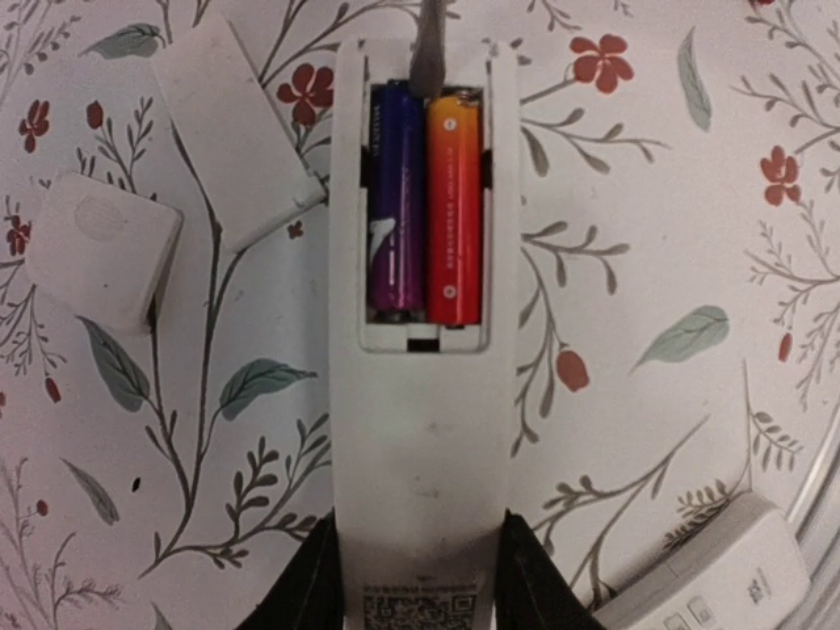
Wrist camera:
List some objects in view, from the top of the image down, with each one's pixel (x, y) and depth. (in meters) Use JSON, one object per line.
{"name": "orange battery", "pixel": [454, 127], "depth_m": 0.078}
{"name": "purple battery", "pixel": [398, 141], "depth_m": 0.079}
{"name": "white plastic device", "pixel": [246, 162], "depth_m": 0.095}
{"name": "white plastic device", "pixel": [103, 251], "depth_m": 0.095}
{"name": "white plastic device", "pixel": [423, 416], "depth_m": 0.082}
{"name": "white plastic device", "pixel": [746, 570], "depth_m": 0.089}

